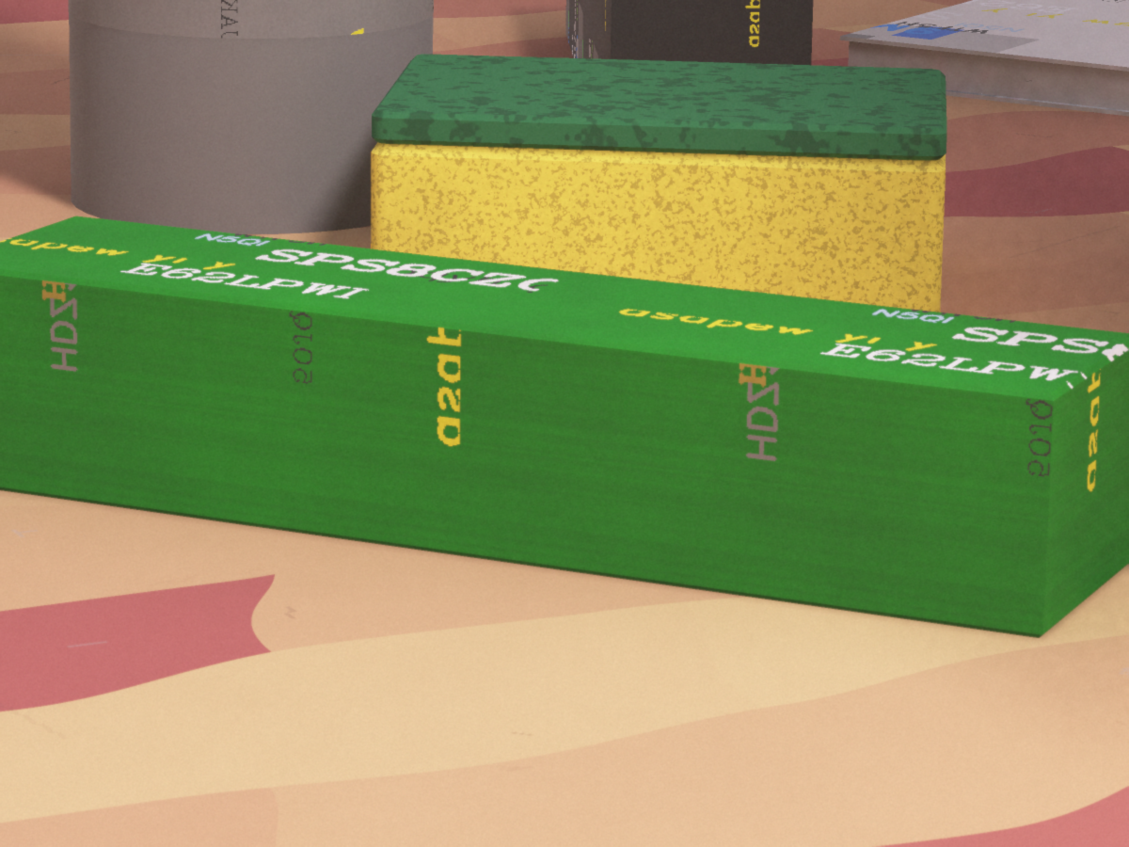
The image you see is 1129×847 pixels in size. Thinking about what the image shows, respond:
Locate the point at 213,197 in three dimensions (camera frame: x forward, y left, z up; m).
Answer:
(0.859, 0.071, 0.046)

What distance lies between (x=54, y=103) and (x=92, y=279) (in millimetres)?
360

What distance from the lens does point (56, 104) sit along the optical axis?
100.3 centimetres

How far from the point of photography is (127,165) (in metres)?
0.865

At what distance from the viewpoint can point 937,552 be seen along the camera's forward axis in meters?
0.601

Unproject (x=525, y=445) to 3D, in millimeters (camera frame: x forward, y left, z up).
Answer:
(625, 6, -3)

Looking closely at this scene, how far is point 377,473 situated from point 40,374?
5.9 cm

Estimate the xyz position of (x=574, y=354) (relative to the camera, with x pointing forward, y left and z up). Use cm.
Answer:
(61.8, -0.1, 1.0)

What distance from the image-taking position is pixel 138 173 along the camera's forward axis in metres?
0.864

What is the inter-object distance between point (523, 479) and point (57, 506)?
7.9cm

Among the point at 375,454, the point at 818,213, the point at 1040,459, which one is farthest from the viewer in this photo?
the point at 818,213

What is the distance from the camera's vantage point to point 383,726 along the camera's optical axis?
556 mm

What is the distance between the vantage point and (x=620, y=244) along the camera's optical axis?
78.7 centimetres

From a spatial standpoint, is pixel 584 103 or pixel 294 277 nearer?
pixel 294 277

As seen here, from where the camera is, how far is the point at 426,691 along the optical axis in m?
0.571

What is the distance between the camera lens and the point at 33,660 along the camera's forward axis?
581 millimetres

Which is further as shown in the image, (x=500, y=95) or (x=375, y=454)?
(x=500, y=95)

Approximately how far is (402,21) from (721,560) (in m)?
0.278

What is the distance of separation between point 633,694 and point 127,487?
11.7cm

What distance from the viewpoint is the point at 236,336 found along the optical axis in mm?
642

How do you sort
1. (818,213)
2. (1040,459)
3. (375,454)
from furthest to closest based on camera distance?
(818,213)
(375,454)
(1040,459)

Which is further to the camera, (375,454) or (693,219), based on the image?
(693,219)

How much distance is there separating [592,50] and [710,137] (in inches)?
8.63
